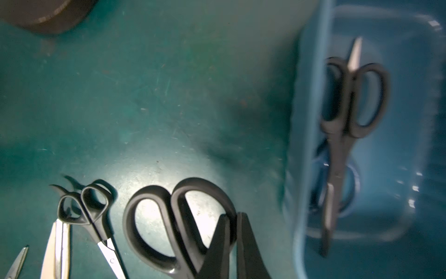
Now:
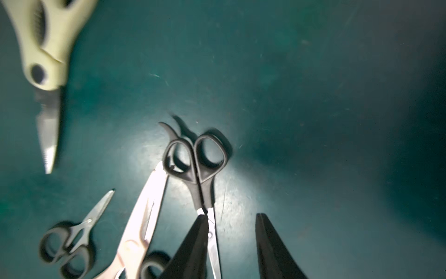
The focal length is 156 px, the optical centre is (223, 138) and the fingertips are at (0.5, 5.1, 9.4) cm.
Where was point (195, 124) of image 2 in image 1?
[83, 178]
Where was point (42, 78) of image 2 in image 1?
out of view
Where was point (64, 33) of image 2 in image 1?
out of view
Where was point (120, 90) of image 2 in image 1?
[17, 165]
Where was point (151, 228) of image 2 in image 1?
[65, 270]
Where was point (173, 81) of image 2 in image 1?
[58, 151]
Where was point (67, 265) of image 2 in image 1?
out of view
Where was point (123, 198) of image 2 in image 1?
[37, 250]
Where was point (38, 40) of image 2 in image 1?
out of view
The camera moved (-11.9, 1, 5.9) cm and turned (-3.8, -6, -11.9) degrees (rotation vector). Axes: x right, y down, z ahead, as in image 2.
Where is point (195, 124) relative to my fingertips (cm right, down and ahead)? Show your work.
Same point in image 1: (83, 178)
Lens distortion: small
Without the rotation = (83, 178) rotated by (3.8, 6, 11.9) degrees = (107, 139)
Parallax in x = 107 − 195 = -88 px
Pixels from centre = 107 − 223 = -116 px
Depth = (focal length × move right − pixels from centre × move ahead) / parallax = (156 × (-11.9) − (-116) × 5.9) / (-88) = (-1856.4 − (-684.4)) / (-88) = -1172 / (-88) = 13.3 cm
Right of the camera = (x − centre x) × depth / focal length = (195 − 223) × 13.3 / 156 = -2.4 cm
Down from the camera = (y − centre y) × depth / focal length = (124 − 138) × 13.3 / 156 = -1.2 cm
From the fingertips = (right, down, depth) − fingertips = (-2.4, -1.2, 13.3) − (0.5, 5.1, 9.4) = (-2.9, -6.3, 3.9) cm
Would closing now pinch that exact spot? no
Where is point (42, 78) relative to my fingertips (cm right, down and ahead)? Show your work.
Same point in image 1: out of view, so can't triangulate
Estimated depth ≈ 13.3 cm
Right of the camera ≈ -15.4 cm
Down from the camera ≈ -4.8 cm
From the fingertips = (right, down, depth) − fingertips = (-15.4, -4.8, 13.3) − (0.5, 5.1, 9.4) = (-15.9, -9.9, 3.9) cm
Would closing now pinch that exact spot? no
